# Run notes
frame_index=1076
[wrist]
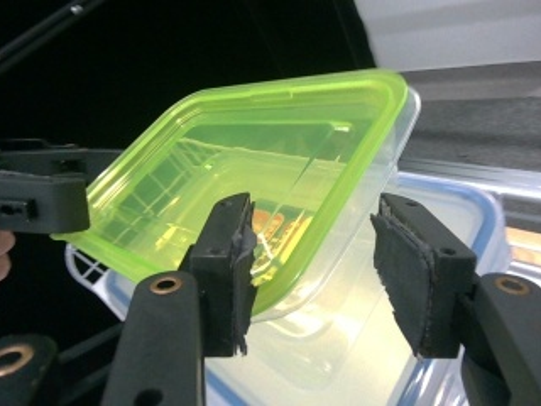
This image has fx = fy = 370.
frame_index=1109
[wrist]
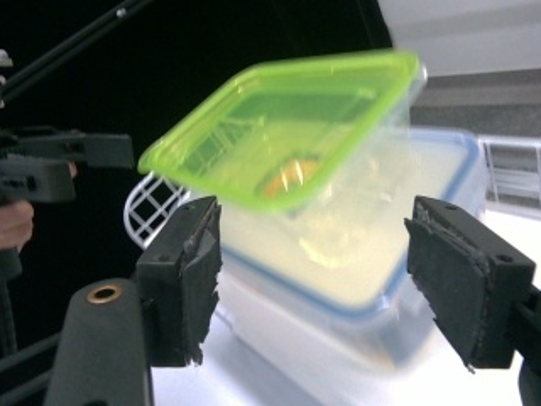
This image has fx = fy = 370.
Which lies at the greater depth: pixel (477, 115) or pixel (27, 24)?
Of pixel (477, 115) and pixel (27, 24), the camera is farther from pixel (477, 115).

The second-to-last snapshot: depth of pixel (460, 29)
From where the picture was taken, pixel (460, 29) is about 1.60 m away.

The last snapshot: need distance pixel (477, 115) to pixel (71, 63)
The straight-line distance between pixel (477, 115) and pixel (71, 63) is 1.64 m.

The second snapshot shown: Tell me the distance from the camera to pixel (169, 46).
The depth at pixel (169, 46) is 1.22 m.

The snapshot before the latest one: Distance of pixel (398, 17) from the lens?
Pixel (398, 17) is at a depth of 1.70 m.

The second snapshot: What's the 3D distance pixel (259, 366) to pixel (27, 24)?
Between pixel (259, 366) and pixel (27, 24), the distance is 1.06 m.

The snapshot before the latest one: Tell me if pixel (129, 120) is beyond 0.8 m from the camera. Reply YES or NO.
YES

